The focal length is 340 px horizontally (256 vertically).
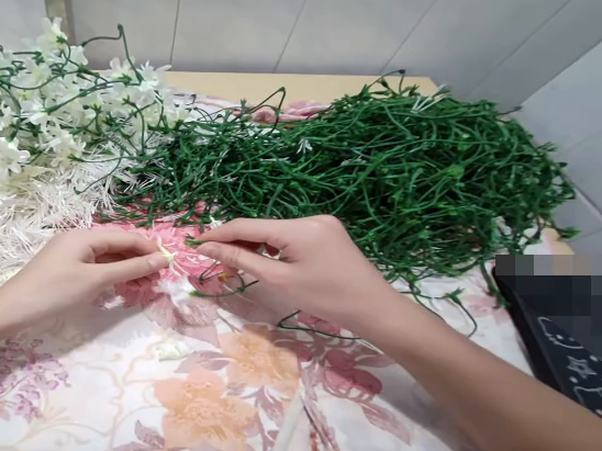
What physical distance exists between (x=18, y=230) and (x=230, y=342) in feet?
0.677

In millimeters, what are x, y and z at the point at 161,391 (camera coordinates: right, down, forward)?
(-78, 142, 197)

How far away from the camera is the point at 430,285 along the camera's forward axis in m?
0.357

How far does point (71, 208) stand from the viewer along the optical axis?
0.867 ft

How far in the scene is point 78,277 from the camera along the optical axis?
16.0 cm

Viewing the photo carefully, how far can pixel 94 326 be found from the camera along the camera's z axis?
0.689ft

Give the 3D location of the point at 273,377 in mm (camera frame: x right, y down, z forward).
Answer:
(-10, 134, 236)

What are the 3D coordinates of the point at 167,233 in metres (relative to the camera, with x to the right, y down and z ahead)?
(-0.108, 0.003, 0.305)

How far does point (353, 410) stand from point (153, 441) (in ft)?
0.444

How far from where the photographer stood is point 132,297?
24.1cm

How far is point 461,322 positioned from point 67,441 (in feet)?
1.034

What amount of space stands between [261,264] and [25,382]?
0.613ft

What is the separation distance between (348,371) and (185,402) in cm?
11.9

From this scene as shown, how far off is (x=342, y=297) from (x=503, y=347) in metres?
0.194

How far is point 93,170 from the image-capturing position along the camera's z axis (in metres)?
0.277

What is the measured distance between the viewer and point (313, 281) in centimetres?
20.7

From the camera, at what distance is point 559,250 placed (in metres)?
0.457

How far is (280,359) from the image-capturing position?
9.81 inches
